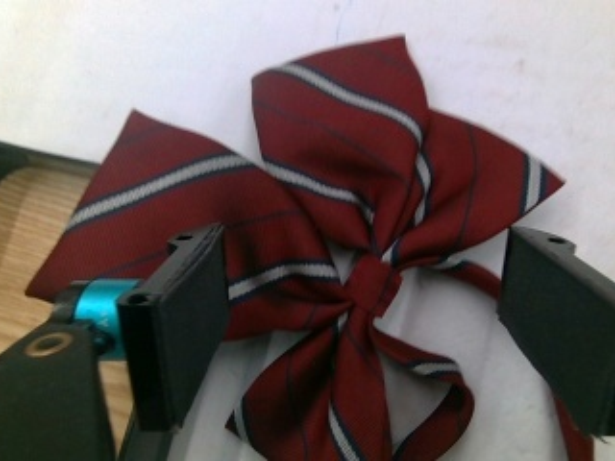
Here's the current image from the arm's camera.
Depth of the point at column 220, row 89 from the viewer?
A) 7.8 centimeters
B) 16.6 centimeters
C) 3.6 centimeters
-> B
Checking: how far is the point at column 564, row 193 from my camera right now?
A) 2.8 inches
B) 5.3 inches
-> B
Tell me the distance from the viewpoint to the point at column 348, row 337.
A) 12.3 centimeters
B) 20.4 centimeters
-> A
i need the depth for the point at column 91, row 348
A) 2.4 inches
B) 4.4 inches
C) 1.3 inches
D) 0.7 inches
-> A
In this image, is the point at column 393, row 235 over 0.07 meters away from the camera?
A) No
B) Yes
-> B
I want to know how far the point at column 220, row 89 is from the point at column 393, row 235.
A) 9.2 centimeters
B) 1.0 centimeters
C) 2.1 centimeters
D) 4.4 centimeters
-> A
